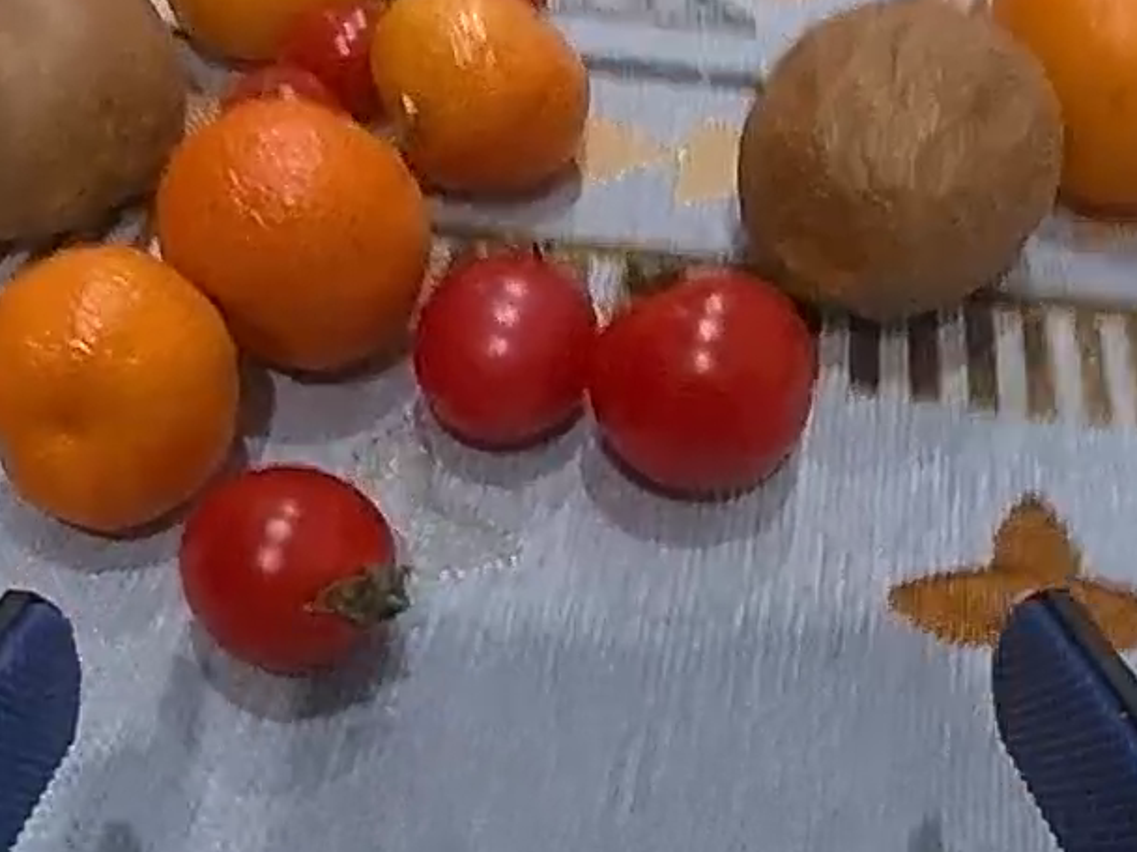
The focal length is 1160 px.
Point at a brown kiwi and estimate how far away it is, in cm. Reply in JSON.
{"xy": [900, 150], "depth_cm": 17.3}
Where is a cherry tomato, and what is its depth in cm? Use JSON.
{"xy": [702, 369], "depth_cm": 15.9}
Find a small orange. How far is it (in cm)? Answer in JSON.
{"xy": [100, 385], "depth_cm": 15.3}
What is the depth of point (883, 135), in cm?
17.5
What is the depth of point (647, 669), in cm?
15.3
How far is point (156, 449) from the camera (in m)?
0.16
